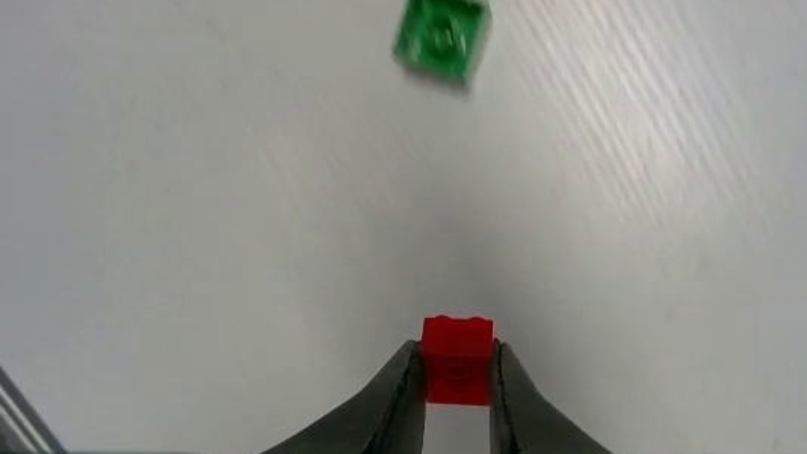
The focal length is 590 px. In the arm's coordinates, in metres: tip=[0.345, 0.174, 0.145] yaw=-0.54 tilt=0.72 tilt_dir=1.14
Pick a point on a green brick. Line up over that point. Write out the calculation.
Green brick: pixel (445, 23)
Going straight down, the gripper lands at: (458, 356)
Gap right in the image ≈ -0.021 m
Gap up in the image ≈ 0.107 m
Image right, in the arm's axes = (cos(yaw), sin(yaw)) = (cos(-0.54), sin(-0.54)) = (0.858, -0.514)
Image up, in the arm's axes = (-sin(yaw), cos(yaw)) = (0.514, 0.858)
Move = gap right × image right + gap up × image up = -0.021 × (0.858, -0.514) + 0.107 × (0.514, 0.858) = (0.037, 0.103) m
Goal = tip + move = (0.345, 0.174) + (0.037, 0.103) = (0.382, 0.277) m
Length of the move = √(0.037² + 0.103²) = 0.109 m
Lined up before the move (within 0.02 m)? 0.109 ≥ 0.02, so no
